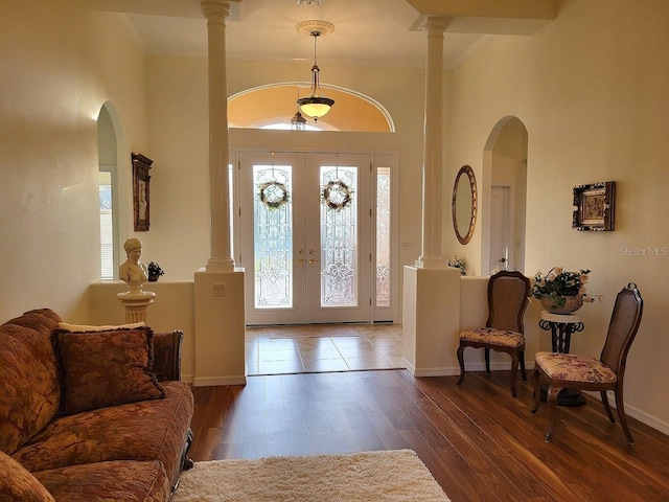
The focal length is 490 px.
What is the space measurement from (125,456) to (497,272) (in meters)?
3.59

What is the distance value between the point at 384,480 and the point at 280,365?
237 centimetres

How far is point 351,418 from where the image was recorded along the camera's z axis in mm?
3535

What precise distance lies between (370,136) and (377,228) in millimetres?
1295

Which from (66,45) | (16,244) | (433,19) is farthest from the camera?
(433,19)

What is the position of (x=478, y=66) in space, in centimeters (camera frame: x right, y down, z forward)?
(181, -233, 613)

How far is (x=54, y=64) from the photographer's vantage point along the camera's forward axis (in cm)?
349

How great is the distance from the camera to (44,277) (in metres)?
3.36

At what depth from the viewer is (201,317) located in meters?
4.31

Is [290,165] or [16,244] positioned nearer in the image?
[16,244]

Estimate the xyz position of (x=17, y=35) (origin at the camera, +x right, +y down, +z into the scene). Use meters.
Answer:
(-1.92, -1.31, 2.95)

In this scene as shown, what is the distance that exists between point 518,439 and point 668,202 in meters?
1.91

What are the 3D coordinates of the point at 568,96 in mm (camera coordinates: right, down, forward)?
(2100, -1386, 4371)

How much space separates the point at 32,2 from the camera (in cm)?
314

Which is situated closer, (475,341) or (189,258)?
(475,341)

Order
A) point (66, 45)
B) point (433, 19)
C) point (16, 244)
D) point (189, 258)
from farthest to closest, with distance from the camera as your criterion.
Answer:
point (189, 258), point (433, 19), point (66, 45), point (16, 244)

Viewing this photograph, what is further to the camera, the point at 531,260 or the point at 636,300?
the point at 531,260

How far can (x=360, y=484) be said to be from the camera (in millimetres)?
2621

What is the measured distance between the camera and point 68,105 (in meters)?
3.75

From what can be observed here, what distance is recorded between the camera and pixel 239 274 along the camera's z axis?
434 centimetres

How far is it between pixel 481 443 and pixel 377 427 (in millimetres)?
693

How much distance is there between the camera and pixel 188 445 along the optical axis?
280cm

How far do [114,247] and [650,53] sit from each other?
205 inches
